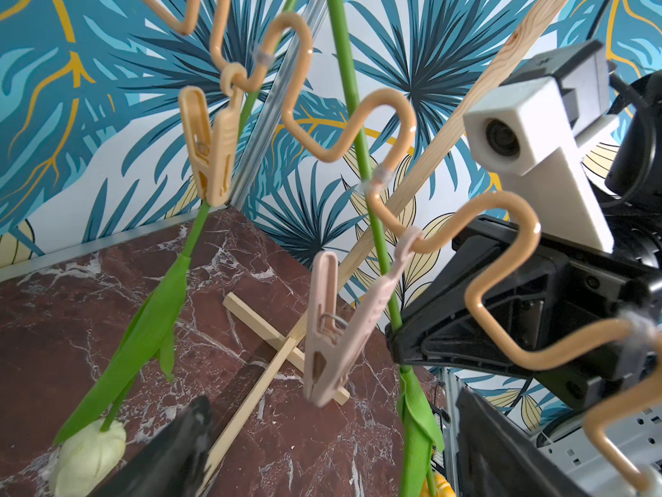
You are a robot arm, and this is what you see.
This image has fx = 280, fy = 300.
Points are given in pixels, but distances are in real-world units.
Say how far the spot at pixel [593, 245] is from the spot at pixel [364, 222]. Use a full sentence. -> The distance separating the spot at pixel [593, 245] and the spot at pixel [364, 222] is roughly 574 mm.
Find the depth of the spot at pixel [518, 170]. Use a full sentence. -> The spot at pixel [518, 170] is at a depth of 123 mm.
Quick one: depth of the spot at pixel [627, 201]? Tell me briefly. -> The depth of the spot at pixel [627, 201] is 158 mm.
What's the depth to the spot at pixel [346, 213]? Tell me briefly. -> The depth of the spot at pixel [346, 213] is 710 mm.
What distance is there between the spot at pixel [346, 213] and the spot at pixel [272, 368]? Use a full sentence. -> Between the spot at pixel [346, 213] and the spot at pixel [272, 368], the distance is 407 mm.
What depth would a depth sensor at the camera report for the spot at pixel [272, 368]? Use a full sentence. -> The camera depth at the spot at pixel [272, 368] is 417 mm.
